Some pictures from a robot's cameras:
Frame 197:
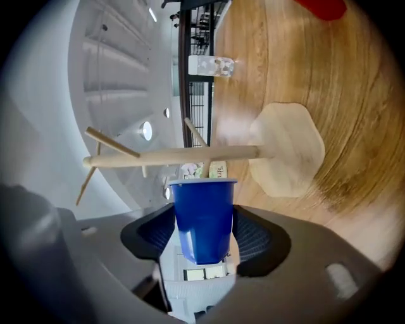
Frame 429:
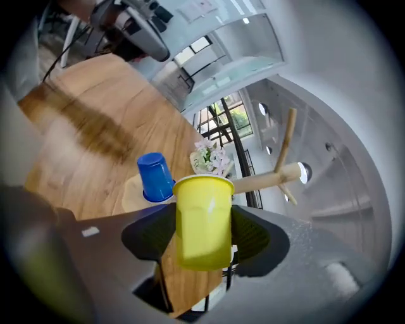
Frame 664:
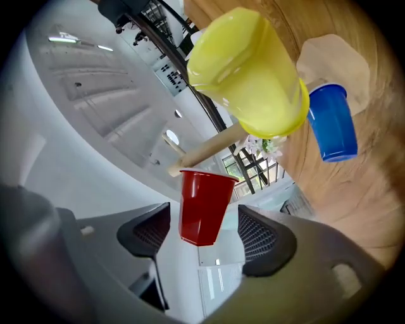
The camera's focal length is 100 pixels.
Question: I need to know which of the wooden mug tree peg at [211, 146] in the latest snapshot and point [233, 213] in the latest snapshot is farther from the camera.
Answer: point [233, 213] in the latest snapshot

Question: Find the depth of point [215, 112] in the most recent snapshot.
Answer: 74 centimeters

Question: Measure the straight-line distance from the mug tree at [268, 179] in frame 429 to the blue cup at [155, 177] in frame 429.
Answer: 17 centimeters

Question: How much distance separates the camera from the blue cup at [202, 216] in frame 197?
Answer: 6 centimeters

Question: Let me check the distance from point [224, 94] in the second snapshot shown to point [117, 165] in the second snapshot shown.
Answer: 187 centimeters

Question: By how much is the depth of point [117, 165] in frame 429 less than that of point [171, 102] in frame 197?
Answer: 524 centimeters

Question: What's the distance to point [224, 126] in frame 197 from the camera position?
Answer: 38 centimeters

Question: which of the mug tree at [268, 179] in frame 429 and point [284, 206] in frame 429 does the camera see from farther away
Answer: point [284, 206] in frame 429

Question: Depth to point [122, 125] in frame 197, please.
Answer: 286 centimeters

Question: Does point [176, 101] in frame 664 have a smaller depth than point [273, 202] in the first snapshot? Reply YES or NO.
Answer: NO

